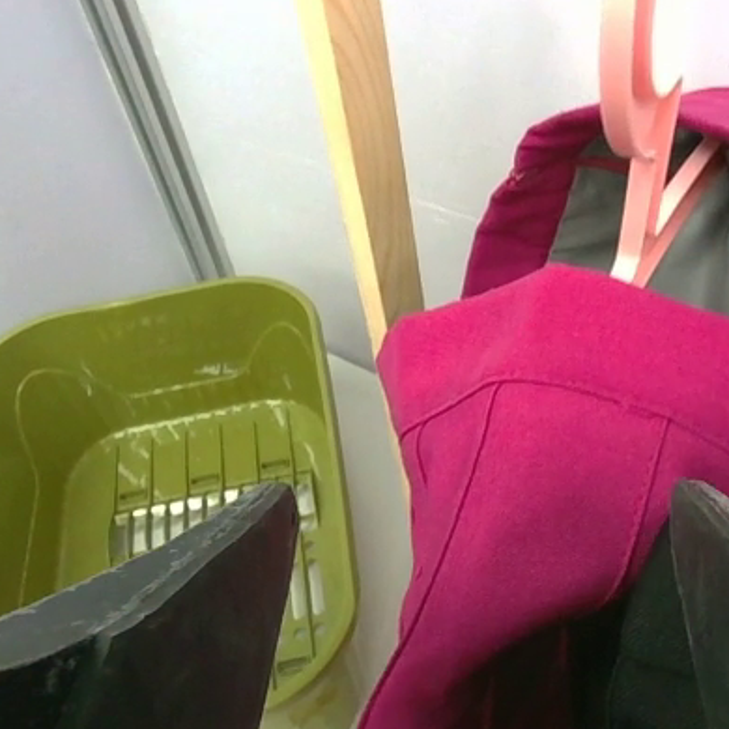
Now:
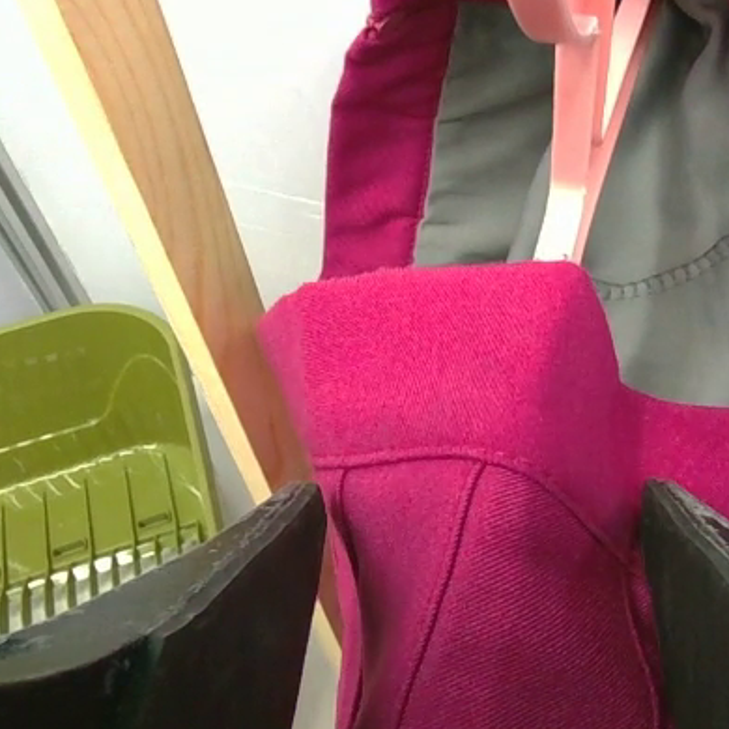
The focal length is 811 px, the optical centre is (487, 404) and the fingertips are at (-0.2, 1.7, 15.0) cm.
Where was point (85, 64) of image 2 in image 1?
[347, 122]
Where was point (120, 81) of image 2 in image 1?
[364, 135]
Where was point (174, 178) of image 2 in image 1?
[383, 199]
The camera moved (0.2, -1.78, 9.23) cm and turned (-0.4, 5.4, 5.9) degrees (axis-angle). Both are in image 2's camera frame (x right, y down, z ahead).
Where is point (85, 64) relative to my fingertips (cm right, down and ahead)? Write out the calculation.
In image 1: (347, 122)
Lens distortion: small
Corrected for the turn = (347, 122) rotated by (0.4, -5.4, -5.9) degrees = (237, 129)
Shift in x = 237 - 85 = 152 px
Pixels from centre = 237 - 487 = -250 px
Depth = (focal length * move right - pixels from centre * move ahead) / shift = (811 * 0.2 - (-250) * 9.23) / 152 = (162.2 - (-2307.5)) / 152 = 2469.7 / 152 = 16.2 cm
Right of the camera = (x - centre x) * depth / focal length = (85 - 487) * 16.2 / 811 = -8.0 cm
Down from the camera = (y - centre y) * depth / focal length = (64 - 404) * 16.2 / 811 = -6.8 cm
Offset = (right, down, depth) - fingertips = (-8.0, -6.8, 16.2) - (-0.2, 1.7, 15.0) = (-7.8, -8.5, 1.2) cm
Would closing now pinch that exact spot? no
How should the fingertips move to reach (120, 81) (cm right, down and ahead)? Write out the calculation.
In image 1: (364, 135)
Lens distortion: small
Corrected for the turn = (364, 135) rotated by (0.4, -5.4, -5.9) degrees = (256, 141)
Shift in x = 256 - 120 = 136 px
Pixels from centre = 256 - 487 = -231 px
Depth = (focal length * move right - pixels from centre * move ahead) / shift = (811 * 0.2 - (-231) * 9.23) / 136 = (162.2 - (-2132.13)) / 136 = 2294.33 / 136 = 16.9 cm
Right of the camera = (x - centre x) * depth / focal length = (120 - 487) * 16.9 / 811 = -7.6 cm
Down from the camera = (y - centre y) * depth / focal length = (81 - 404) * 16.9 / 811 = -6.7 cm
Offset = (right, down, depth) - fingertips = (-7.6, -6.7, 16.9) - (-0.2, 1.7, 15.0) = (-7.4, -8.4, 1.9) cm
Would closing now pinch that exact spot? no
